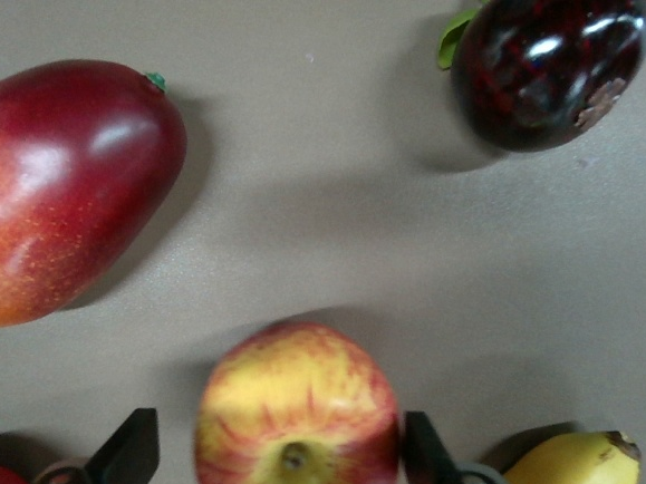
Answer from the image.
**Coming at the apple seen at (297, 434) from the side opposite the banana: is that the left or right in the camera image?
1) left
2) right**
1

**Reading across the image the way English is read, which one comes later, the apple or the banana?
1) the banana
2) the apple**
1

